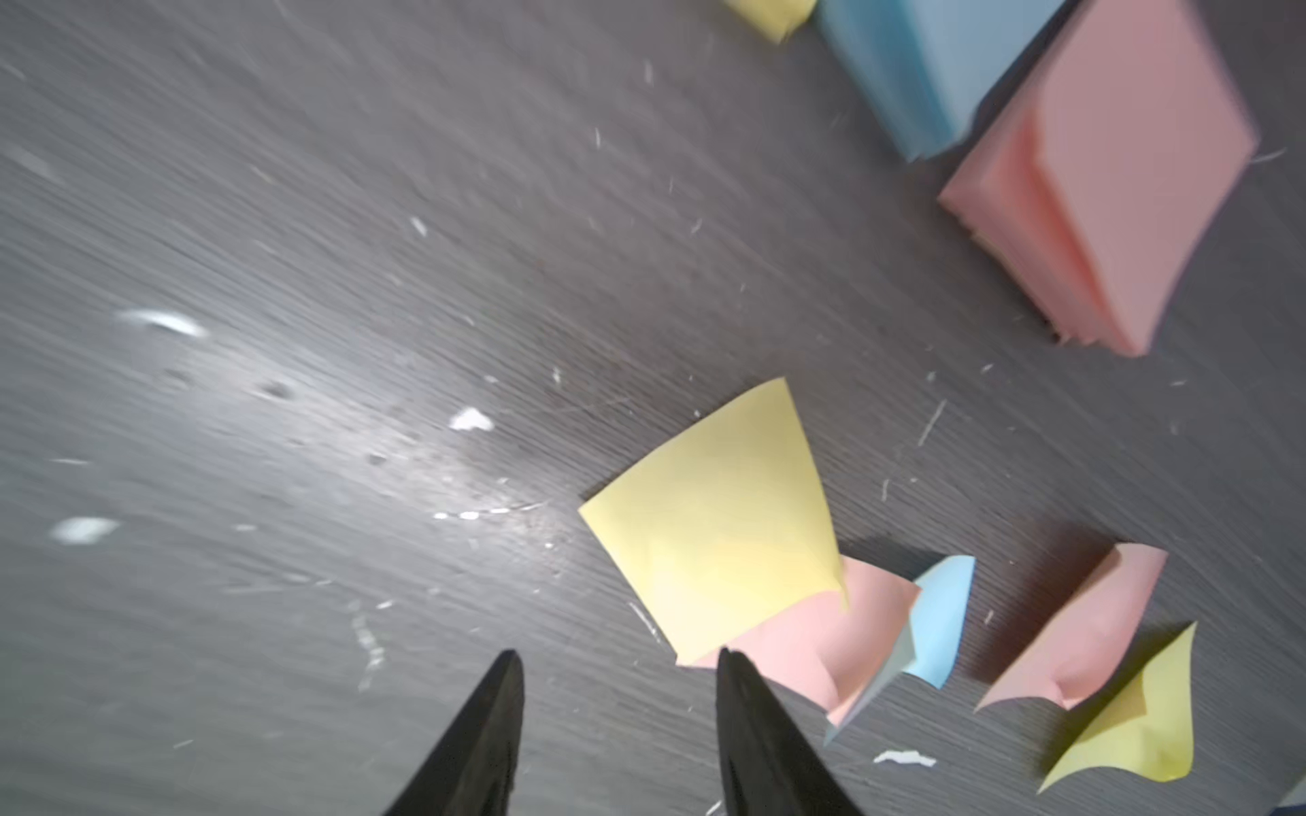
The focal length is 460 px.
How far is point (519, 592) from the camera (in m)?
0.149
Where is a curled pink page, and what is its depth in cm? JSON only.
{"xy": [823, 647], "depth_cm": 17.0}
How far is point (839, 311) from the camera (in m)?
0.141
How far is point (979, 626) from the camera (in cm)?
18.9
